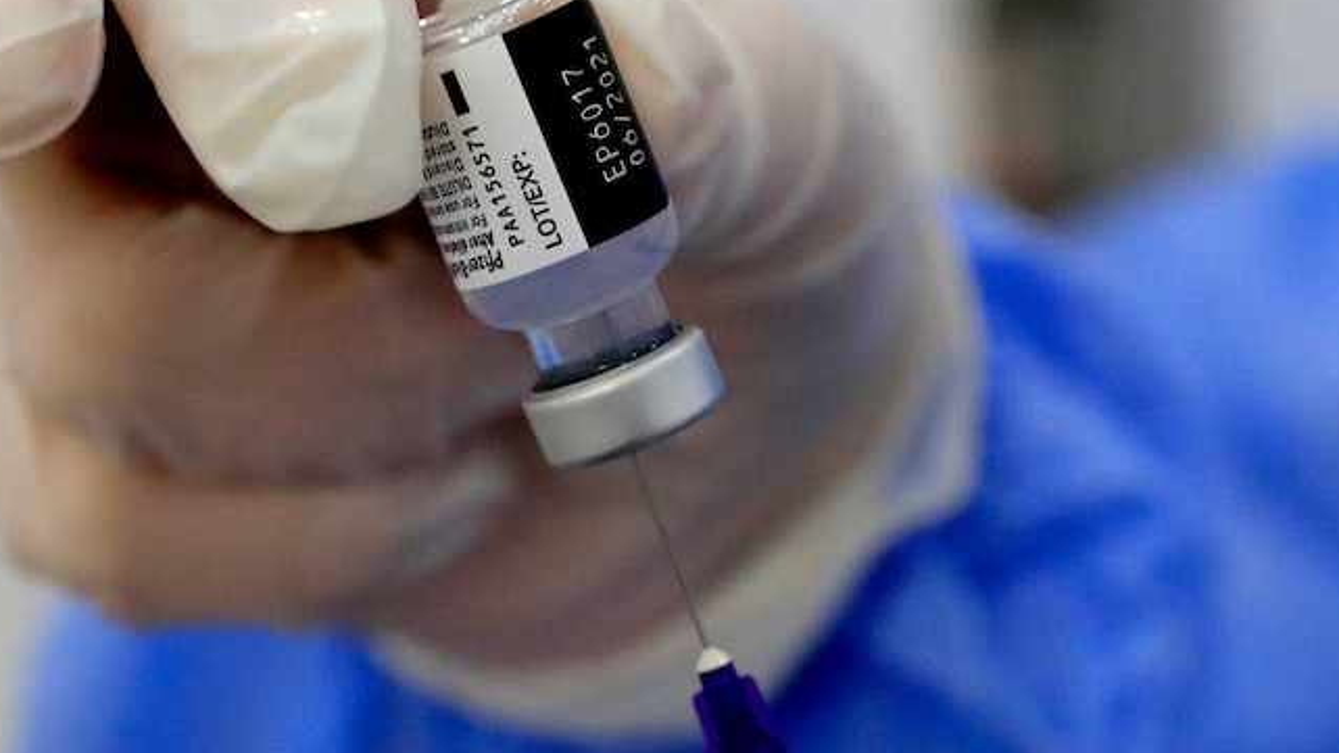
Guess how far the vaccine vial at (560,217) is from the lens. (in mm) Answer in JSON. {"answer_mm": 141}
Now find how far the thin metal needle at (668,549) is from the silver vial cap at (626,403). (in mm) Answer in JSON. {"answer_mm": 34}
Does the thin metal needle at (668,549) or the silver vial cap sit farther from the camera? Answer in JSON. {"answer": "thin metal needle"}
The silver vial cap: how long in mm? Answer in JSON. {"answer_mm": 13}
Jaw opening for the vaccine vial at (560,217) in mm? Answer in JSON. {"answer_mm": 15}
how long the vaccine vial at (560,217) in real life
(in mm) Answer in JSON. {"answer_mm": 29}
